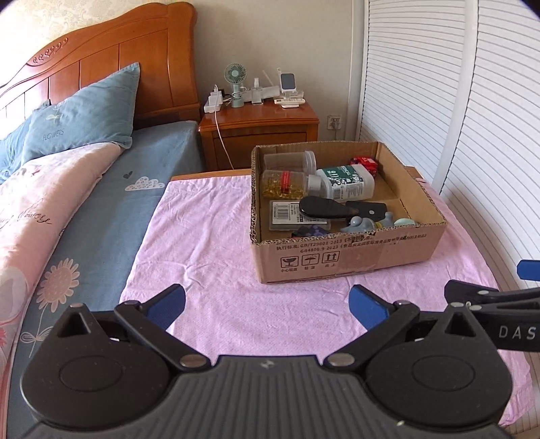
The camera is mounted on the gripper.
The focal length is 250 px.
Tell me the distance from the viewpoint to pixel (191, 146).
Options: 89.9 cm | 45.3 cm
89.9 cm
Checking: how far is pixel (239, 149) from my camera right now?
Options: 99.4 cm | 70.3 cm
99.4 cm
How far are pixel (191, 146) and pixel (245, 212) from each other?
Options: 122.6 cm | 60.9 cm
60.9 cm
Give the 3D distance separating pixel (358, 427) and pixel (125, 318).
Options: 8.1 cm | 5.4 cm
8.1 cm
